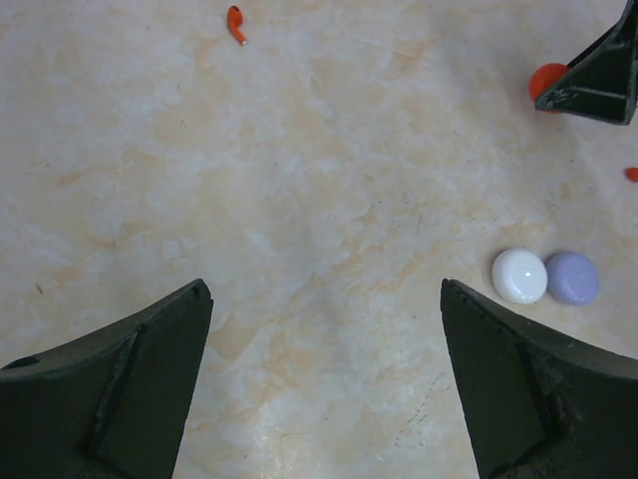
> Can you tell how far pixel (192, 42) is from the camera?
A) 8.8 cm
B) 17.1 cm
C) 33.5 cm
C
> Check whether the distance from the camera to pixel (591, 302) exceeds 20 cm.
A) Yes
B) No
A
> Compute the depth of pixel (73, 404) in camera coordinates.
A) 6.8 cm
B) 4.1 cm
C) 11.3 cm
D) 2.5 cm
A
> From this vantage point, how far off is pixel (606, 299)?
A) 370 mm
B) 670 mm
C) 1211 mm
A
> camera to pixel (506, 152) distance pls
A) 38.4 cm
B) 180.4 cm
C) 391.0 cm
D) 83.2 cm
A
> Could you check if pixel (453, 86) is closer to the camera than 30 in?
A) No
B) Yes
B
